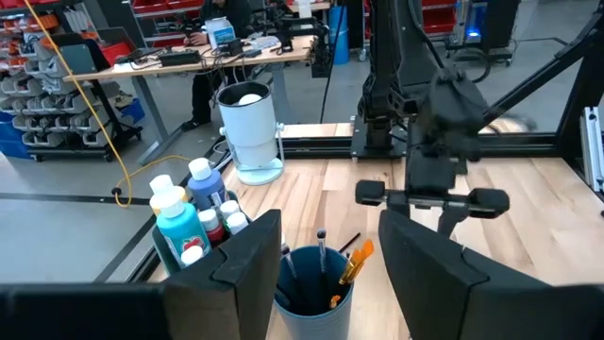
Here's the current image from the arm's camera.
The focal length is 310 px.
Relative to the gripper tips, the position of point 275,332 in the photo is lower.
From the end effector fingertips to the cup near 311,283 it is 0.255m.
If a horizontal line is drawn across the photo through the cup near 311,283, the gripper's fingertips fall above it.
